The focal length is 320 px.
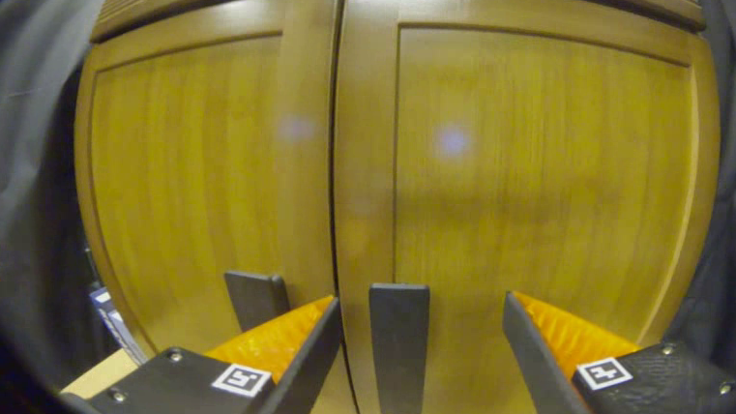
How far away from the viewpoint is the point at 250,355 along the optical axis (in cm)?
9.2

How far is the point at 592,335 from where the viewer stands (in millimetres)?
84

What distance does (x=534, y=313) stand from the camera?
0.369 feet

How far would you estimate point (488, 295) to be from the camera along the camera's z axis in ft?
0.636

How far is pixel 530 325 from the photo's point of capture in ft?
0.335

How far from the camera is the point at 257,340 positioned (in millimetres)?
103
